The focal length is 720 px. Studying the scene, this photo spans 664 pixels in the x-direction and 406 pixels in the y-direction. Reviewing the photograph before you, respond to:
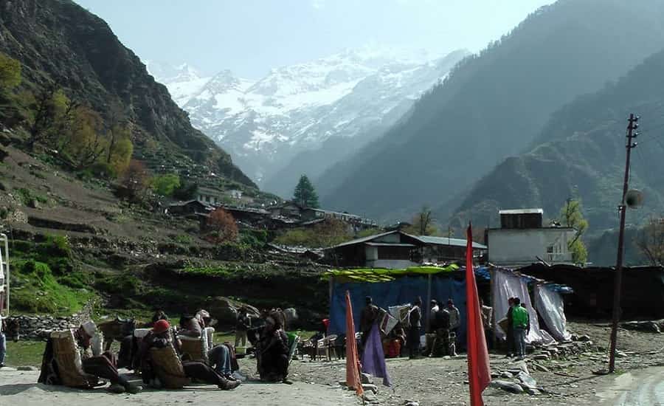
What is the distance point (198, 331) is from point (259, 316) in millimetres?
11770

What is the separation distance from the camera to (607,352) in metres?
23.6

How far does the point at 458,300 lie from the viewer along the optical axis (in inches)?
907

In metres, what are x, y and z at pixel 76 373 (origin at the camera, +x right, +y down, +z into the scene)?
(-4.10, 2.73, 11.50)

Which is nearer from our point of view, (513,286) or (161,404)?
(161,404)

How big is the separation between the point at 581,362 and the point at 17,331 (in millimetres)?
19956

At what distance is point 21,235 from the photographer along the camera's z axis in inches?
1954

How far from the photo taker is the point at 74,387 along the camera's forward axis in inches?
451

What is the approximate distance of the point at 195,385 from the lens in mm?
12680

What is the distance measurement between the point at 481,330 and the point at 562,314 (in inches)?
827

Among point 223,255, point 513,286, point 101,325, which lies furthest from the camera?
point 223,255

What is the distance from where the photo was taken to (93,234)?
2335 inches

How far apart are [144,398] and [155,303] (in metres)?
35.7

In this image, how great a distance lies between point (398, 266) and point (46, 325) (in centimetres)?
4730

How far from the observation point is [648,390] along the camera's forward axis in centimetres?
1524

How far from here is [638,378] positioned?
1769 cm

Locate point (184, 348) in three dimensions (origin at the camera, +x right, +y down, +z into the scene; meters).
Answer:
(-2.67, 2.63, 12.97)

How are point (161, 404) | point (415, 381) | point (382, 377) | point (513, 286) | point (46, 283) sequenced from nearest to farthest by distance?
1. point (161, 404)
2. point (382, 377)
3. point (415, 381)
4. point (513, 286)
5. point (46, 283)

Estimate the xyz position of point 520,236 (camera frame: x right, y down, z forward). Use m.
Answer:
(16.58, 2.95, 63.06)

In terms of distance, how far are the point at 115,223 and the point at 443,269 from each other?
50284 millimetres

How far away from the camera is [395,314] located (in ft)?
68.0

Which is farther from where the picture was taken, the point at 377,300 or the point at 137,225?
the point at 137,225
